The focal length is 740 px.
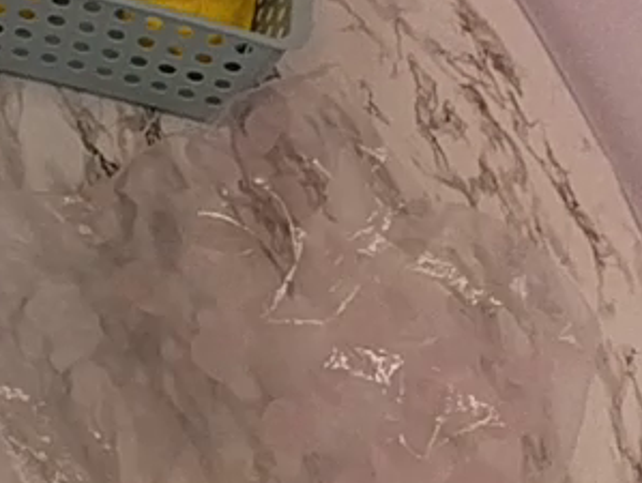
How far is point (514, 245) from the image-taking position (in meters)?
0.476

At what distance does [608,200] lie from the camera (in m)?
0.549

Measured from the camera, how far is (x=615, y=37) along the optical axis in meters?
0.574

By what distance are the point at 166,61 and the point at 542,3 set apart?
0.405 meters

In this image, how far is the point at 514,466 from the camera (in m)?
0.403

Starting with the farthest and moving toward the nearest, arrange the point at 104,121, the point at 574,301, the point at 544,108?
the point at 544,108
the point at 574,301
the point at 104,121

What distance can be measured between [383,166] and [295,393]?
0.527 ft

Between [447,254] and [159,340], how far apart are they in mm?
189

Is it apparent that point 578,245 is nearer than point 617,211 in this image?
Yes

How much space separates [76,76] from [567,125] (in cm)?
37.9

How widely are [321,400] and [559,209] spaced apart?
250mm

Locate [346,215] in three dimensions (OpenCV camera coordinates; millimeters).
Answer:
(15, -15, 423)

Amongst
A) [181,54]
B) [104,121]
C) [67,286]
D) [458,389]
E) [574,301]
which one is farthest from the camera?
[574,301]

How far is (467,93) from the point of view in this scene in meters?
0.523

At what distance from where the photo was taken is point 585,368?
1.513 feet

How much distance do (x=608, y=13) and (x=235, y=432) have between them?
46.4 centimetres

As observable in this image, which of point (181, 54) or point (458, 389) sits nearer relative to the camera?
point (181, 54)

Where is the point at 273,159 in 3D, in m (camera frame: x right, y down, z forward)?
(-0.026, -0.046, 0.417)

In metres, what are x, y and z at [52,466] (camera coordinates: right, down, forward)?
(-0.113, 0.097, 0.292)

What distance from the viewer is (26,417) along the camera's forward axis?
11.64 inches

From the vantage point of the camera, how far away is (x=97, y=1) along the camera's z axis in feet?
1.023

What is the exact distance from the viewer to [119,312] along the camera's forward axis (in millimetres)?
336

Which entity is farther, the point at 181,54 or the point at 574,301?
the point at 574,301
